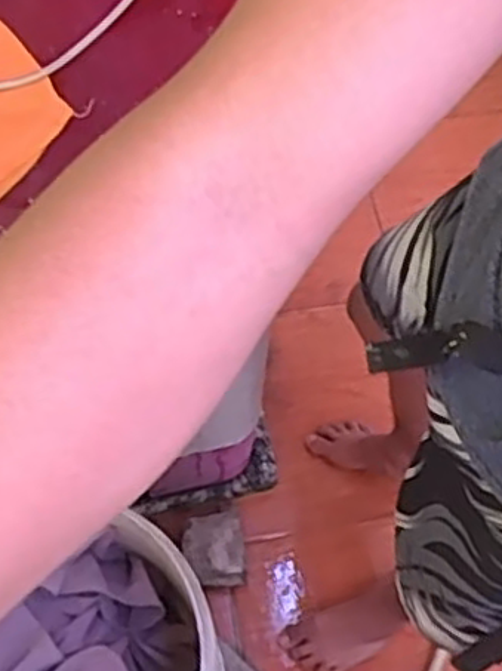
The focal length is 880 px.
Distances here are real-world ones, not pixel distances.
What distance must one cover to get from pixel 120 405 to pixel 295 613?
1.274 metres

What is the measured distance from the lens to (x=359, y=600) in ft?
4.637

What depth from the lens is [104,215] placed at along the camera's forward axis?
230 mm

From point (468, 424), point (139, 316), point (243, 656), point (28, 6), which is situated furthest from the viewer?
point (243, 656)

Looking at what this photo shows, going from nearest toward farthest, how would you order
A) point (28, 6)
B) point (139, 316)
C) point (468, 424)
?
1. point (139, 316)
2. point (468, 424)
3. point (28, 6)

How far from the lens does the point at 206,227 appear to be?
235 mm

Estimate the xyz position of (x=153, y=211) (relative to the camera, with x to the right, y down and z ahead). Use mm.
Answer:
(-25, -33, 229)

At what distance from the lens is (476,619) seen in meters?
0.738

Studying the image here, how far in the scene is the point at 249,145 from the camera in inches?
8.95

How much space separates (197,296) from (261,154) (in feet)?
0.139

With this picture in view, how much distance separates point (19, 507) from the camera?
9.09 inches

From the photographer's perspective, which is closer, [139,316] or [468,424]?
[139,316]

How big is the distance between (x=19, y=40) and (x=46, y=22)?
0.030 metres

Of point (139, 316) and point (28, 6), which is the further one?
point (28, 6)

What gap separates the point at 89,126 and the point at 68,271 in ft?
1.813

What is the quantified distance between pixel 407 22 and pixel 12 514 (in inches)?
6.24

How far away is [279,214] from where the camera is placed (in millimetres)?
241

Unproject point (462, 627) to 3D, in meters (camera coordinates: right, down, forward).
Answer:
(0.182, 0.249, 0.772)

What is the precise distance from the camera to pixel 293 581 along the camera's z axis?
4.755 ft

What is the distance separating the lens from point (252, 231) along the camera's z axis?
0.795ft

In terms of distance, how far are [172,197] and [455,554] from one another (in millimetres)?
575

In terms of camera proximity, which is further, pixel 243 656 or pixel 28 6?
pixel 243 656

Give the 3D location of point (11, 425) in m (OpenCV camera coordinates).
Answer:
(-0.060, 0.022, 0.225)
